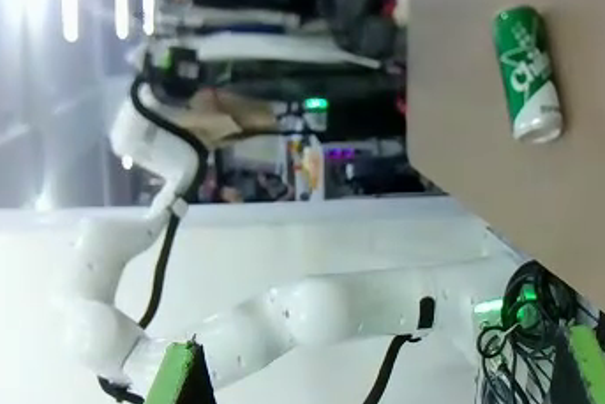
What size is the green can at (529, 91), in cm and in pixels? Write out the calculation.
Real size ≈ 14.3 cm
Edges: (514, 7), (539, 142)
Size in the image = sqrt((539 - 514)^2 + (142 - 7)^2) = 137 px
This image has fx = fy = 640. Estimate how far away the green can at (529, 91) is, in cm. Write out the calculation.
Depth = focal length * real size / size in the image = 640 * 14.3 / 137 = 66.8 cm
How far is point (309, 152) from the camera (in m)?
2.43
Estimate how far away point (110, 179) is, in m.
4.18
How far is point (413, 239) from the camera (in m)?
1.75
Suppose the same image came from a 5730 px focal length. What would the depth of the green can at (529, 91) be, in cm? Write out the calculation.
Depth = focal length * real size / size in the image = 5730 * 14.3 / 137 = 598.1 cm
